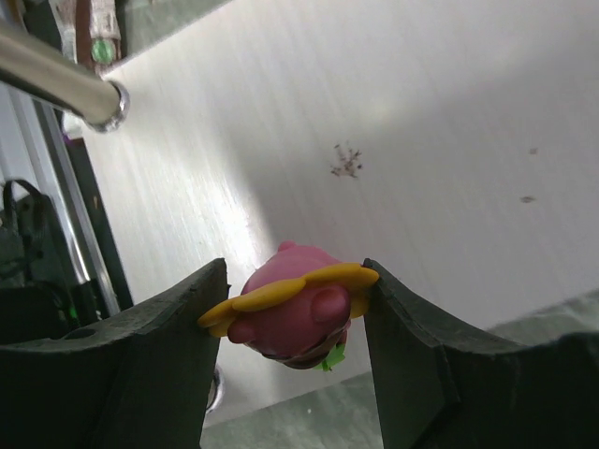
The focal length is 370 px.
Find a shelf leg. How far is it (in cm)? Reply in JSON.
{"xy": [56, 79], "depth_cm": 16.7}
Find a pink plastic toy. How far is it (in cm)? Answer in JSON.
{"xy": [301, 313], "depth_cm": 10.7}
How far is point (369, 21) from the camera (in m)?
0.176
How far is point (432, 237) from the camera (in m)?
0.162
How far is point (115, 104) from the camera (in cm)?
20.0
